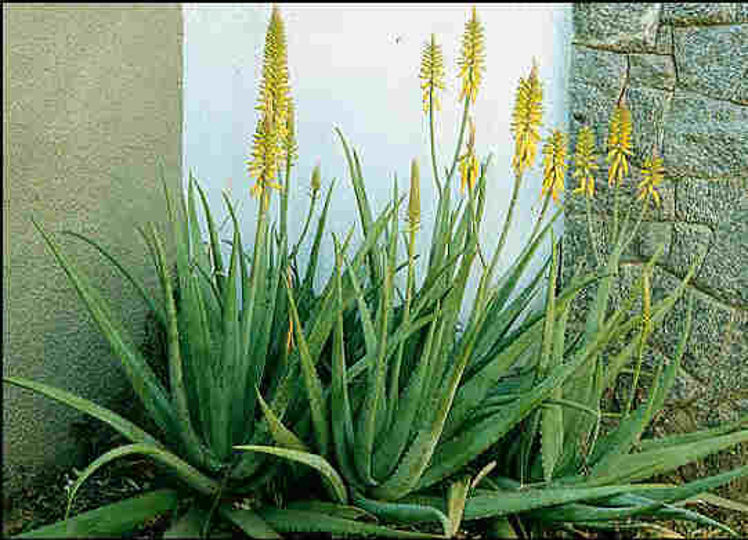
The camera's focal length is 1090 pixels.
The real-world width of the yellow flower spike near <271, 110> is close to 0.06 m.
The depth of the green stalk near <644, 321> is 2.31 m.
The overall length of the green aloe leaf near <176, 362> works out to 0.46 m.
